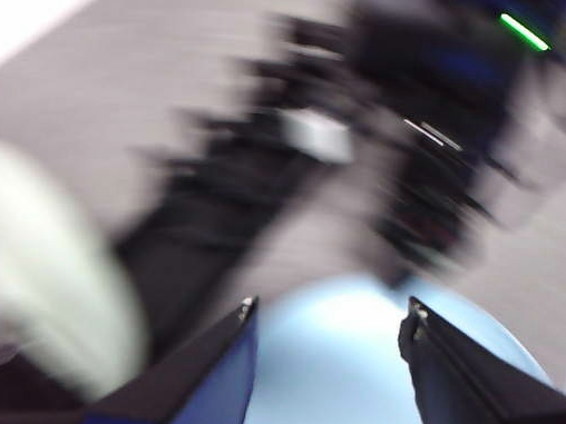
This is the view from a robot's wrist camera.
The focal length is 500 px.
in-plane offset from the gripper axis to the blue plate located at column 357, row 391: right 16 millimetres, down 164 millimetres
measured fingertip distance to the green plate located at column 46, row 257: 281 millimetres
gripper advance to level with the blue plate located at column 357, row 391: 177 millimetres
